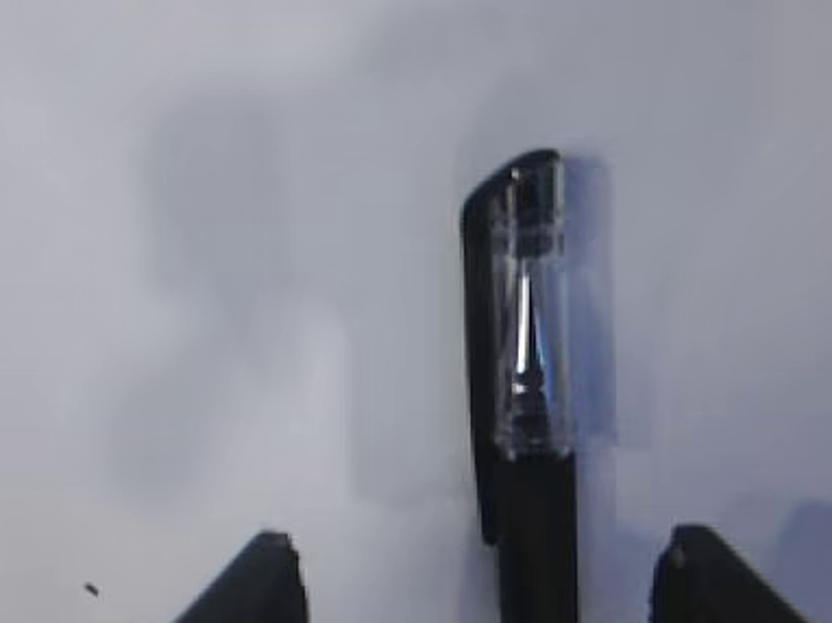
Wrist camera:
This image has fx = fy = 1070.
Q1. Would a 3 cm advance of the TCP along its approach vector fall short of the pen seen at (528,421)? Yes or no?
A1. no

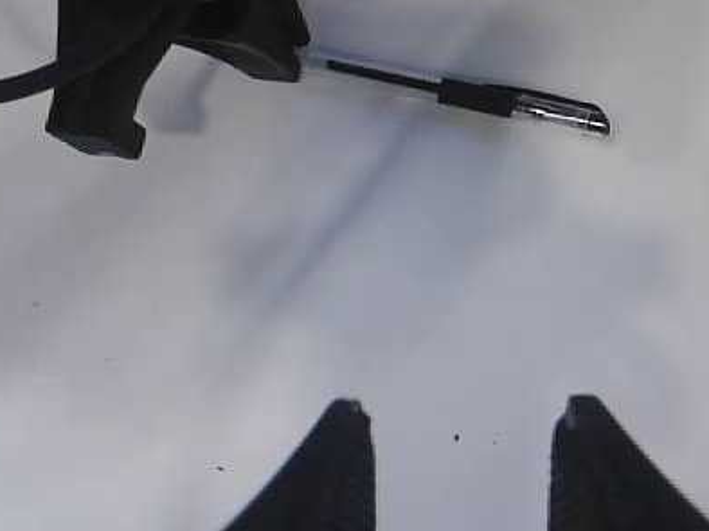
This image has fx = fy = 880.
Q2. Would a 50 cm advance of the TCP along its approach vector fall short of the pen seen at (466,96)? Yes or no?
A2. no

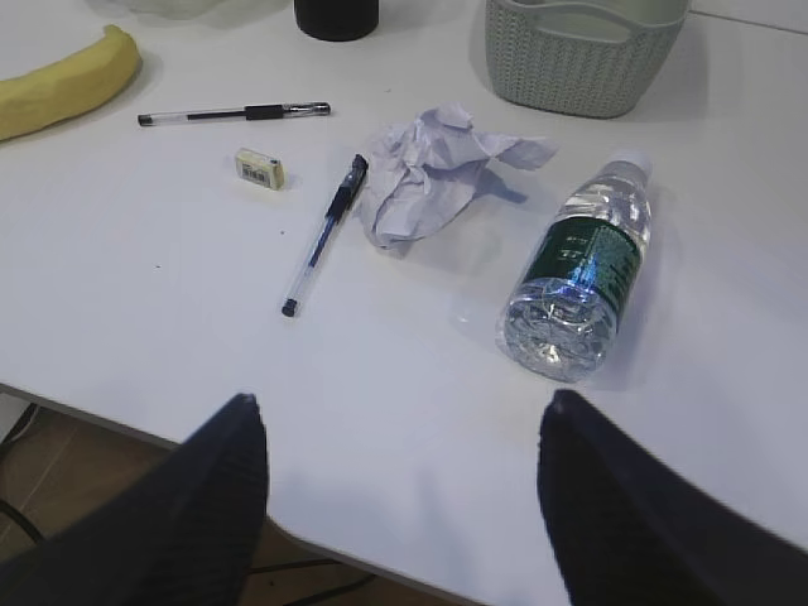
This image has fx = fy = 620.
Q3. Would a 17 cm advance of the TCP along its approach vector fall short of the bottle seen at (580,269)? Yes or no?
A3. yes

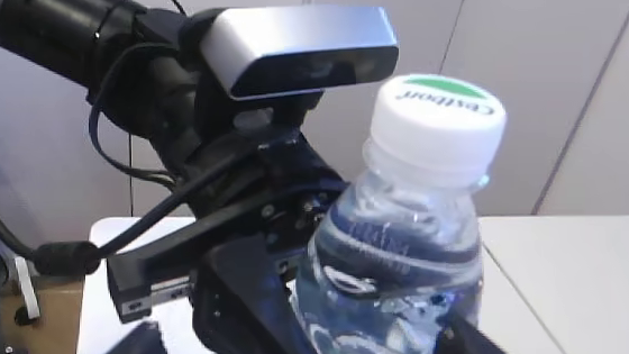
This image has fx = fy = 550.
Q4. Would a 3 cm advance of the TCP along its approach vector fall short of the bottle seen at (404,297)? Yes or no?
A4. yes

